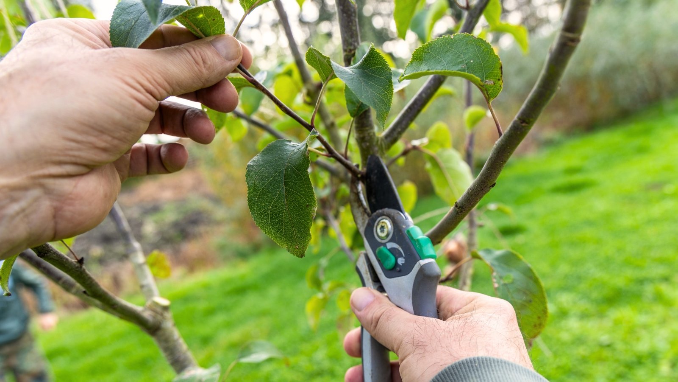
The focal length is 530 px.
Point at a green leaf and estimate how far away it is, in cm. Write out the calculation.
Pixel: (283, 194)
Endpoints: (279, 139), (290, 252)
Size in pixels = √((290 − 279)² + (252 − 139)²) = 114 px
True size ≈ 7.0 cm
Distance = focal length × true size ÷ size in pixels = 530 × 7.0 ÷ 114 = 32.5 cm
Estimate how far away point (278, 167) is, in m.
0.323
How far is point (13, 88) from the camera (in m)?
0.301
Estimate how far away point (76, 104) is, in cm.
30.4
